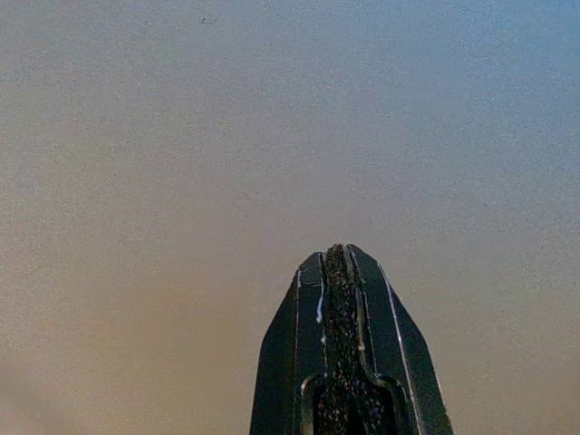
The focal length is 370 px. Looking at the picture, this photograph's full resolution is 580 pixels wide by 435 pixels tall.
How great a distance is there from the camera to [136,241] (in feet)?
1.020

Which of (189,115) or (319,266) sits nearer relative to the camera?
(319,266)

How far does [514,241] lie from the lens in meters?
0.292

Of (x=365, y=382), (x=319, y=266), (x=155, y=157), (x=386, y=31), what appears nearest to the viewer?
(x=365, y=382)

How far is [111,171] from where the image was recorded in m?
0.273

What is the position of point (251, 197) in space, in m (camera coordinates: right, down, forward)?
(-0.032, -0.014, 0.279)

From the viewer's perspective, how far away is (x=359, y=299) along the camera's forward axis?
3.06 inches

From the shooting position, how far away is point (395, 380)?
64mm

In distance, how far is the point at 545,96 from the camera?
0.225 metres

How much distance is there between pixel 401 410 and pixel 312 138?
0.678 feet

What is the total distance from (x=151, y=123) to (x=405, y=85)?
0.168 meters

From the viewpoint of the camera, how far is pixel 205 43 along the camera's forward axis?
0.218 meters

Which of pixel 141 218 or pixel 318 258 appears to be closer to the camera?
pixel 318 258

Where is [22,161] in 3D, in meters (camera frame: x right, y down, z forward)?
(-0.202, -0.040, 0.271)

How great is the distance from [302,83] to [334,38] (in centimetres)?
3.2

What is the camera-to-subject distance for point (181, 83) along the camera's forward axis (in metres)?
0.233

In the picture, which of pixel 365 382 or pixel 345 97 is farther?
pixel 345 97

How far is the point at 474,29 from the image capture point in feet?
0.671

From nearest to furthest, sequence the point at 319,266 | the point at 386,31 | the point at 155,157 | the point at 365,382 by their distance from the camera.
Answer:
the point at 365,382, the point at 319,266, the point at 386,31, the point at 155,157

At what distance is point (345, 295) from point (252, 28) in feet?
0.609

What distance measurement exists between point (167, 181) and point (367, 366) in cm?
24.2

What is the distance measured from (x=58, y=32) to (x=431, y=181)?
0.848 feet

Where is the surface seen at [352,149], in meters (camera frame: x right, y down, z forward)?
(0.041, -0.046, 0.252)
